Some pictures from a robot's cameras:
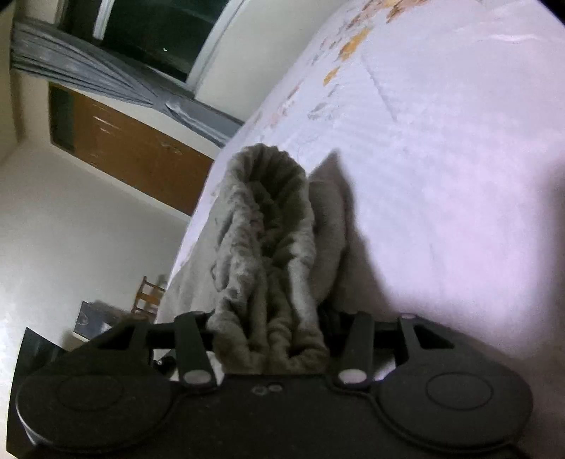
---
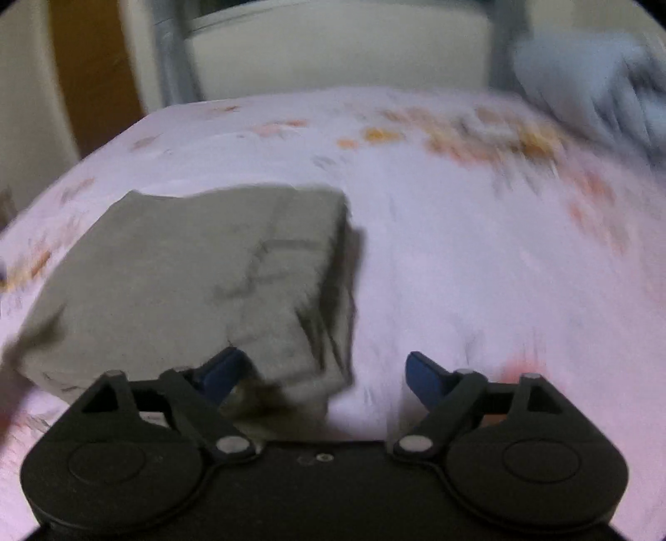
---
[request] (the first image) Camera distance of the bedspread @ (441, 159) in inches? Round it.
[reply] Roughly 5 inches
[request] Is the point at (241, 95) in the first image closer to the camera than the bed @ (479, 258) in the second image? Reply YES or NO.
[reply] NO
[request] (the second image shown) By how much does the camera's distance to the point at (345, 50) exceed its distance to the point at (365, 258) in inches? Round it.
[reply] Roughly 37 inches
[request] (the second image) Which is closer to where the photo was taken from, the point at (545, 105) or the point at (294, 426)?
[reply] The point at (294, 426)
